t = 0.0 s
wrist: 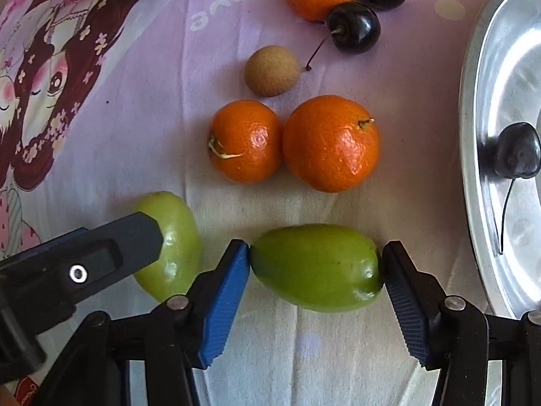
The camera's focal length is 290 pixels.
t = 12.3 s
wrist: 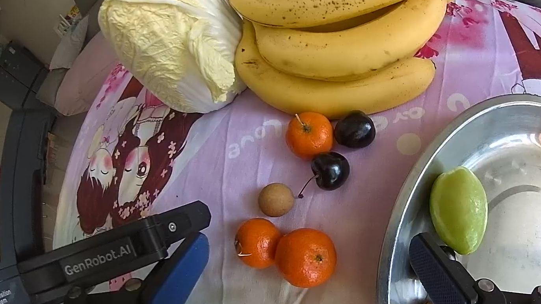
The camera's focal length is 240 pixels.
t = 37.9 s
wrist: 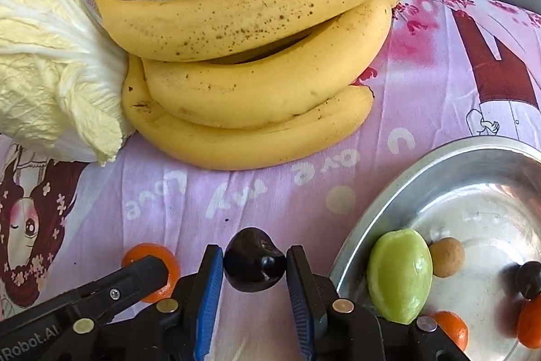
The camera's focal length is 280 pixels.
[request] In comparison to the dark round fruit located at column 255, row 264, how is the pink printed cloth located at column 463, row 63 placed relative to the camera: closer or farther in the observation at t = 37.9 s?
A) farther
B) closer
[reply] A
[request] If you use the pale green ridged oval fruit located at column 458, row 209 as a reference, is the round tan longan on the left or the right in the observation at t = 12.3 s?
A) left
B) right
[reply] A
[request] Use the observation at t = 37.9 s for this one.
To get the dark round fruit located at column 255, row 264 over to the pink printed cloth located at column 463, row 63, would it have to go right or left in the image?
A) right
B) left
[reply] A
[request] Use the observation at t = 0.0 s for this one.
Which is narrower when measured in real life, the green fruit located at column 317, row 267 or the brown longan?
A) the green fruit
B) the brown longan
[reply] B
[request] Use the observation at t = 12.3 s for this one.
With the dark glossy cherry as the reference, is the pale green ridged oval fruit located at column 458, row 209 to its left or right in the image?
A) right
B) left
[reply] A
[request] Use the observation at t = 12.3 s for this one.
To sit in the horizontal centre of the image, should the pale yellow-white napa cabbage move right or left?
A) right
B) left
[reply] A
